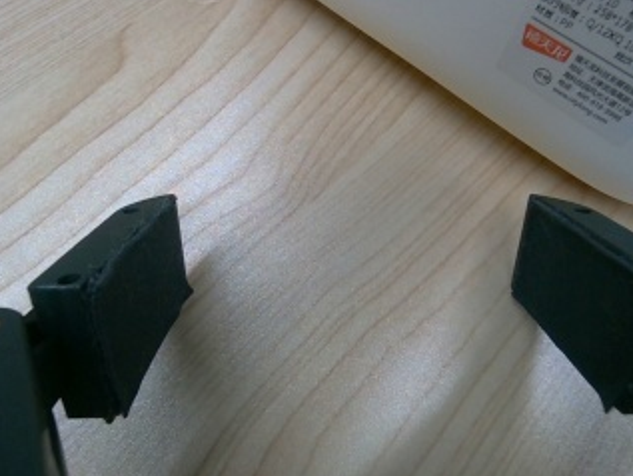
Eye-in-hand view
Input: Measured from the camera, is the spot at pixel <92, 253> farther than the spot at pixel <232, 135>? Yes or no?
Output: no
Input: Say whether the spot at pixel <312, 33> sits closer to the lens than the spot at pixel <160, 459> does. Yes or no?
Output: no
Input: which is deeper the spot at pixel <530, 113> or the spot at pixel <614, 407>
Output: spot at pixel <530, 113>
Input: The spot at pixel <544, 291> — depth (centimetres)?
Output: 8.8
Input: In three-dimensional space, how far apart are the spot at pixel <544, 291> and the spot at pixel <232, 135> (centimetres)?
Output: 9.0
